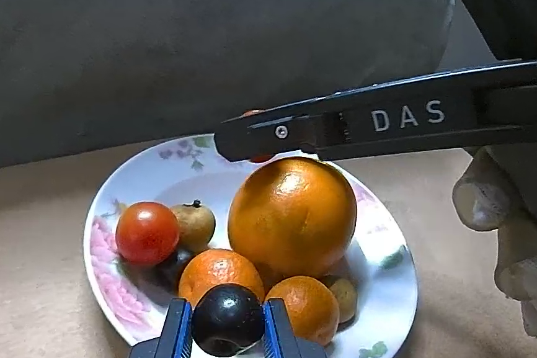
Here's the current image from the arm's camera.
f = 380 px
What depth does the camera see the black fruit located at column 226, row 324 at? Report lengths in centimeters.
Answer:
I'd estimate 10.6 centimeters.
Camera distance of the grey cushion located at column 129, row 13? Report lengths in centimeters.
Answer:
Somewhere near 20.8 centimeters.
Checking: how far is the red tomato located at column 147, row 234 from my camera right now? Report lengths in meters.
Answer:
Roughly 0.167 meters.
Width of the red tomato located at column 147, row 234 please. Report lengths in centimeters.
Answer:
2.9 centimeters or so.
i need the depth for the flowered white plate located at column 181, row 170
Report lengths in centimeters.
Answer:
I'd estimate 23.5 centimeters.
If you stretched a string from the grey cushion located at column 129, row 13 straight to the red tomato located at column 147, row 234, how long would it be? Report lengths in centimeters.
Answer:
I get 14.0 centimeters.
